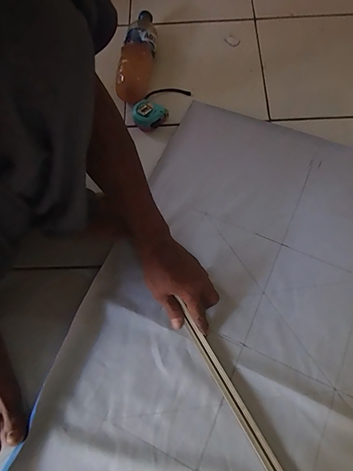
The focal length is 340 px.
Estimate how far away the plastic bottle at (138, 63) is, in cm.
72.8
